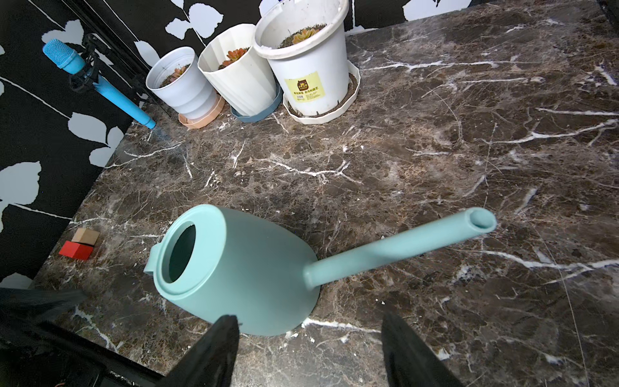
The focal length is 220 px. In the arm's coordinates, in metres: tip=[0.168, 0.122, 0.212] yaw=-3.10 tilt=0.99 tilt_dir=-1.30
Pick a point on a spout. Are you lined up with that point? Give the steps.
Spout: pixel (474, 222)
Where the gripper would land if it went straight down: (361, 323)
Offset right in the picture ≈ 0.085 m
Offset up in the picture ≈ 0.046 m
Picture right, in the arm's axes = (cos(yaw), sin(yaw)) = (cos(-3.10), sin(-3.10)) = (-0.999, -0.042)
Picture up, in the arm's axes = (-sin(yaw), cos(yaw)) = (0.042, -0.999)
Move = offset right × picture right + offset up × picture up = 0.085 × (-0.999, -0.042) + 0.046 × (0.042, -0.999) = (-0.083, -0.050) m
New position = tip + move = (0.168, 0.122) + (-0.083, -0.050) = (0.085, 0.072) m
Distance to move = √((-0.083)² + (-0.050)²) = 0.097 m
Lined up (within 0.02 m)? 0.097 ≥ 0.02, so no
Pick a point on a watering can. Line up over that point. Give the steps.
Watering can: pixel (229, 263)
Where the gripper would land if it went straight down: (361, 323)
Offset right in the picture ≈ -0.083 m
Offset up in the picture ≈ 0.039 m
Picture right, in the arm's axes = (cos(yaw), sin(yaw)) = (cos(-3.10), sin(-3.10)) = (-0.999, -0.042)
Picture up, in the arm's axes = (-sin(yaw), cos(yaw)) = (0.042, -0.999)
Move = offset right × picture right + offset up × picture up = -0.083 × (-0.999, -0.042) + 0.039 × (0.042, -0.999) = (0.085, -0.035) m
New position = tip + move = (0.168, 0.122) + (0.085, -0.035) = (0.253, 0.087) m
Distance to move = √(0.085² + (-0.035)²) = 0.092 m
Lined up before moving (within 0.02 m)? 0.092 ≥ 0.02, so no
